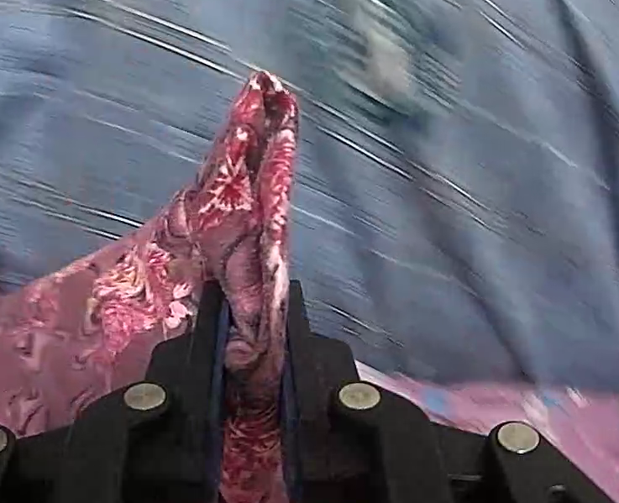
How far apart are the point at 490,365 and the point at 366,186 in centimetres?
24.5

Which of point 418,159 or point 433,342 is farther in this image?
point 433,342

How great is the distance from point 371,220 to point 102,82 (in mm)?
236

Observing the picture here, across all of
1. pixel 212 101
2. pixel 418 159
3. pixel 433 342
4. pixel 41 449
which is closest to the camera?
pixel 41 449

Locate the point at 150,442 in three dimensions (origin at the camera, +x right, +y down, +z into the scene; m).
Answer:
(-0.023, 0.029, 0.072)

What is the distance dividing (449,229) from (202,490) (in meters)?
0.392

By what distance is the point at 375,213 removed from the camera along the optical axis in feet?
1.368

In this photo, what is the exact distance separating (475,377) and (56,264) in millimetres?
415

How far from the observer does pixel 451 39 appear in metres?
0.377

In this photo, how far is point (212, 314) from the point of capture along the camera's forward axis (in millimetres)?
101

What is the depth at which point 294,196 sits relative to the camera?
39.8 centimetres

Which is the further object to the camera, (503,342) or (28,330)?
(503,342)

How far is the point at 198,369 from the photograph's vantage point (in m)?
0.086

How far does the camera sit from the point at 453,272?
1.477 feet

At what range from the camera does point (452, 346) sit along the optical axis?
486 millimetres

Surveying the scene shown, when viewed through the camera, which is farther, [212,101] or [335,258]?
[335,258]

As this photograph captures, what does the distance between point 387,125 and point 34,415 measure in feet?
1.093

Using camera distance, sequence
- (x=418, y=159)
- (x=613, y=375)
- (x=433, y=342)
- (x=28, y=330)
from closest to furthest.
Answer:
(x=28, y=330), (x=418, y=159), (x=433, y=342), (x=613, y=375)

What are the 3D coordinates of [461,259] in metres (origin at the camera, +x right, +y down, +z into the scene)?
(0.134, 0.010, 0.446)

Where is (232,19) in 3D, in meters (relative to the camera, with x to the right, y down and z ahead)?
(-0.054, -0.165, 0.341)

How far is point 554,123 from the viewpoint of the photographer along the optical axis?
0.418 meters

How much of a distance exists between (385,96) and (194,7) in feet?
0.518

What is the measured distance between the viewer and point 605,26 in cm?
41.0
